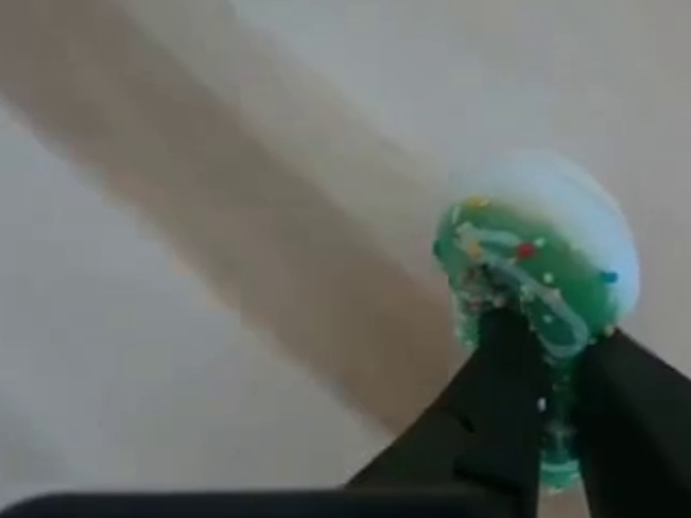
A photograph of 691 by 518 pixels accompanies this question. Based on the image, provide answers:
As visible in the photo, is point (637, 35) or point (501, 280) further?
point (637, 35)

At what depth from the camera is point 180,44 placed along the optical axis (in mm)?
148

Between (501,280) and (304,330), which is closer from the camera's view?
(501,280)

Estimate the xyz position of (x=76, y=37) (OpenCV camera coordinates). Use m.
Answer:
(-0.053, -0.045, 0.152)

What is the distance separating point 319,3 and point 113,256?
0.07 m

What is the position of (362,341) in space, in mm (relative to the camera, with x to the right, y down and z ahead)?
(4, 16, 141)

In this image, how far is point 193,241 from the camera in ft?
0.48

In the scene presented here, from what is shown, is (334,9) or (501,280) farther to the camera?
(334,9)

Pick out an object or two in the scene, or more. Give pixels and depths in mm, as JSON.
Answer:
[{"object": "tiny green-iced donut", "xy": [529, 265], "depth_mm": 98}]

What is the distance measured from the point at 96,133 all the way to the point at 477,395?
0.11 metres

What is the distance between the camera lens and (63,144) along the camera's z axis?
0.501ft

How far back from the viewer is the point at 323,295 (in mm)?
143

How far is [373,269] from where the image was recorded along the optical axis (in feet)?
0.46

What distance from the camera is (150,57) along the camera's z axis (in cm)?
14.9

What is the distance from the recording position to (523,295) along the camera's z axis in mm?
98

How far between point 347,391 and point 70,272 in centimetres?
6.0

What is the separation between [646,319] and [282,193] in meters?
0.07

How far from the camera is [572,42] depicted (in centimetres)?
13.2
